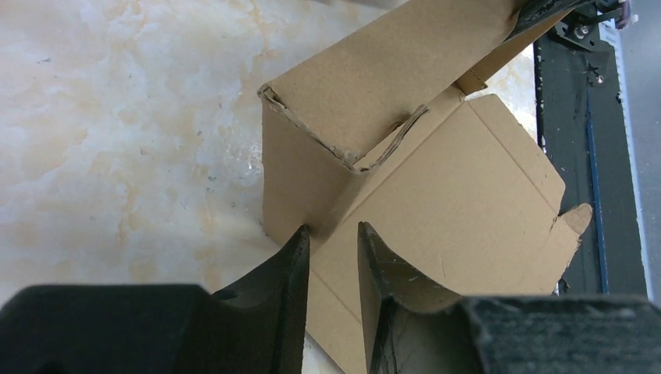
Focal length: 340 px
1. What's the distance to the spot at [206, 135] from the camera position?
The spot at [206, 135] lies at roughly 0.199 meters from the camera.
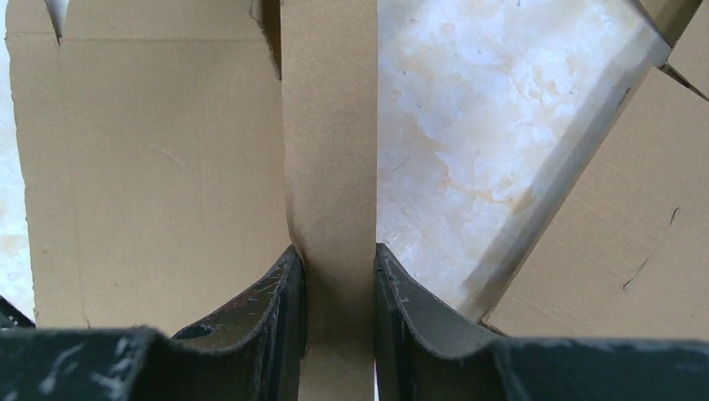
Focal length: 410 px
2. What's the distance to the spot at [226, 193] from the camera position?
The spot at [226, 193] lies at roughly 0.249 meters from the camera.
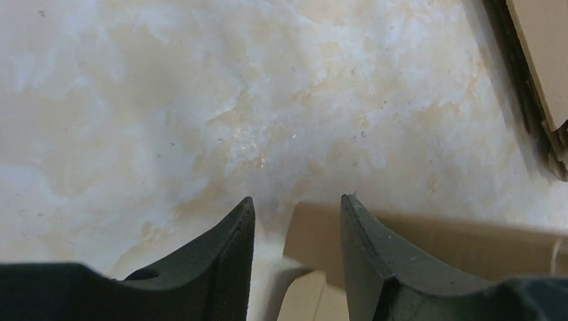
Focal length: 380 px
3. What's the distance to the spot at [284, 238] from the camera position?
The spot at [284, 238] lies at roughly 0.209 meters from the camera.
